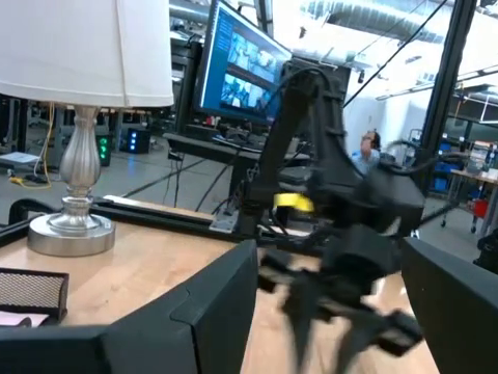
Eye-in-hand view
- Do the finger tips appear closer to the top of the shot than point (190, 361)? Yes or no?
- Yes
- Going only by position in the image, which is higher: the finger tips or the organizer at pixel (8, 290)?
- The finger tips
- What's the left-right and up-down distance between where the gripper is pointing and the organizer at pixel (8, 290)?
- Left by 32.8 centimetres, down by 17.3 centimetres
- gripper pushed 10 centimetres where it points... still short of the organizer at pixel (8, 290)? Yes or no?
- Yes
